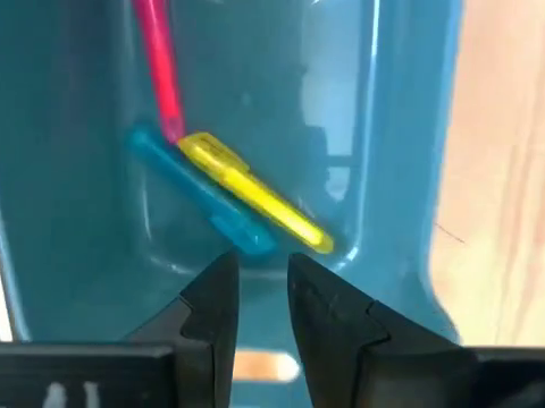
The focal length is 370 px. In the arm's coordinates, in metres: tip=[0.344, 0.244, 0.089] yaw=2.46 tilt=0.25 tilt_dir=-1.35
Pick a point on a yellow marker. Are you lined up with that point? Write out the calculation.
Yellow marker: pixel (256, 206)
Spot straight below the gripper: (284, 221)
Error right in the image: about -0.013 m
Error up in the image: about 0.006 m
Image right, in the arm's axes = (cos(yaw), sin(yaw)) = (cos(2.46), sin(2.46)) = (-0.777, 0.630)
Image up, in the arm's axes = (-sin(yaw), cos(yaw)) = (-0.630, -0.777)
Move = error right * image right + error up * image up = -0.013 * (-0.777, 0.630) + 0.006 * (-0.630, -0.777) = (0.006, -0.013) m
Goal = tip + move = (0.344, 0.244) + (0.006, -0.013) = (0.350, 0.231) m
Distance to move = sqrt(0.006^2 + (-0.013)^2) = 0.014 m
Lined up (within 0.02 m)? 0.014 < 0.02, so yes
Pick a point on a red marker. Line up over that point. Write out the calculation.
Red marker: pixel (161, 68)
Spot straight below the gripper: (284, 221)
Error right in the image: about -0.053 m
Error up in the image: about 0.069 m
Image right, in the arm's axes = (cos(yaw), sin(yaw)) = (cos(2.46), sin(2.46)) = (-0.777, 0.630)
Image up, in the arm's axes = (-sin(yaw), cos(yaw)) = (-0.630, -0.777)
Move = error right * image right + error up * image up = -0.053 * (-0.777, 0.630) + 0.069 * (-0.630, -0.777) = (-0.002, -0.087) m
Goal = tip + move = (0.344, 0.244) + (-0.002, -0.087) = (0.342, 0.157) m
Distance to move = sqrt((-0.002)^2 + (-0.087)^2) = 0.087 m
Lined up before moving (within 0.02 m)? 0.087 >= 0.02, so no
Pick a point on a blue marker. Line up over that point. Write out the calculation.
Blue marker: pixel (212, 202)
Spot straight below the gripper: (284, 221)
Error right in the image: about -0.033 m
Error up in the image: about 0.008 m
Image right, in the arm's axes = (cos(yaw), sin(yaw)) = (cos(2.46), sin(2.46)) = (-0.777, 0.630)
Image up, in the arm's axes = (-sin(yaw), cos(yaw)) = (-0.630, -0.777)
Move = error right * image right + error up * image up = -0.033 * (-0.777, 0.630) + 0.008 * (-0.630, -0.777) = (0.021, -0.027) m
Goal = tip + move = (0.344, 0.244) + (0.021, -0.027) = (0.365, 0.217) m
Distance to move = sqrt(0.021^2 + (-0.027)^2) = 0.034 m
Lined up before moving (within 0.02 m)? 0.034 >= 0.02, so no
